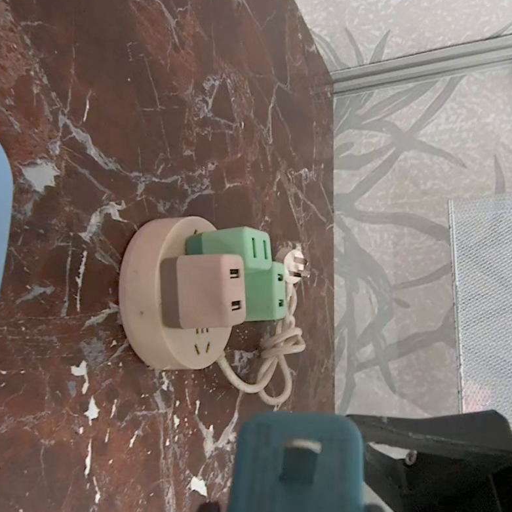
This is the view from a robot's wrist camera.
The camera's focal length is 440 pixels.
To push the round beige socket aside, should the gripper travel along the left or right part of the frame?
A) left
B) right
Answer: A
If the camera pans steadily, which direction, left or right, makes the round beige socket drop out of view soonest?
A) left
B) right
Answer: B
